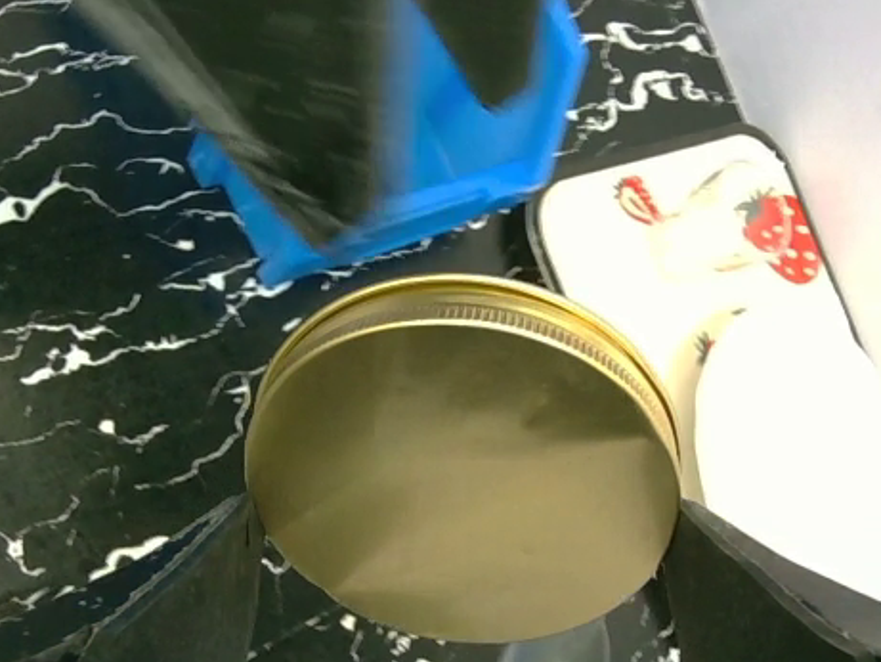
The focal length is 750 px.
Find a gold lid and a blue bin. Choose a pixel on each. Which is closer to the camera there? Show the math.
Gold lid: pixel (463, 448), depth ≈ 12.9 cm
Blue bin: pixel (459, 159), depth ≈ 40.9 cm
Depths: 12.9 < 40.9
Closer to the camera: gold lid
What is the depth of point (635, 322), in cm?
47.0
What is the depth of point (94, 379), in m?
0.312
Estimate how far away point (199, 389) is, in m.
0.333
